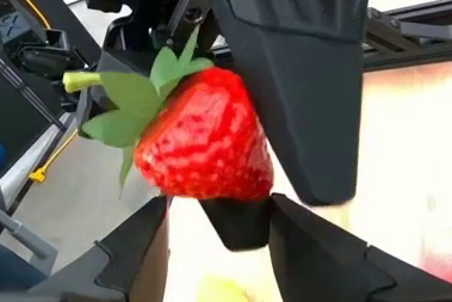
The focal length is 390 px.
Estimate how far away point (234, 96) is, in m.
0.081
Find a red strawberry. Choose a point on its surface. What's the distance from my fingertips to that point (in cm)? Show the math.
Where the fingertips would meet: at (216, 211), depth ~ 10.9 cm
Red strawberry: at (199, 156), depth ~ 8.0 cm
Ahead = object depth - fingertip depth = 8.0 - 10.9 = -2.9 cm
Right of the fingertips ~ -0.6 cm
Down from the fingertips ~ -1.6 cm
Total distance = sqrt(ahead**2 + right**2 + down**2) = sqrt((-2.9)**2 + (-0.6)**2 + (-1.6)**2) = 3.4 cm
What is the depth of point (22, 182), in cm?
211.6
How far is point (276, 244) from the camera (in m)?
0.096
